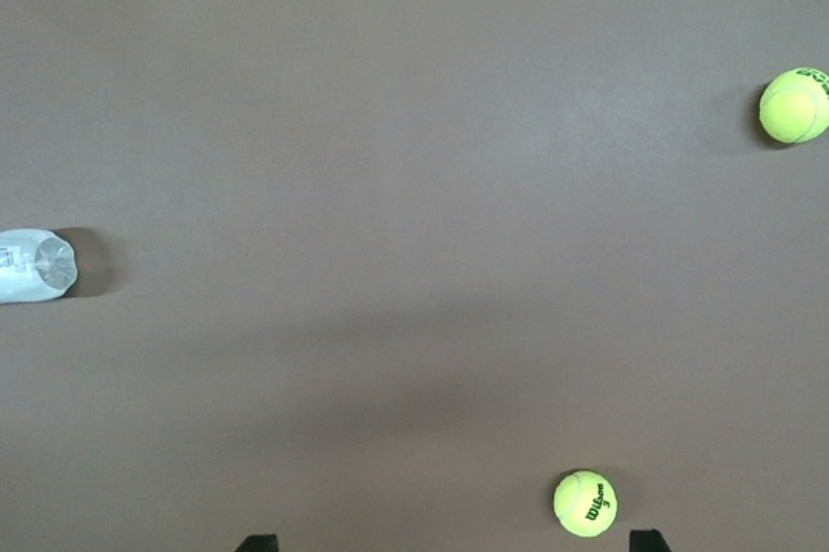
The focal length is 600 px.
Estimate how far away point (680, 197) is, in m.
0.609
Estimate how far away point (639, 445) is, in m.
0.668
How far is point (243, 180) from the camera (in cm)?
62.1
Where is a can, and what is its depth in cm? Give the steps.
Location: (34, 266)
Edge pixels: (39, 229), (39, 301)
Span in pixels = 301 - 229 = 72 px
Physical span ~ 7.5 cm
Distance = focal length * physical span / span in pixels = 600 * 7.5 / 72 = 62.5 cm
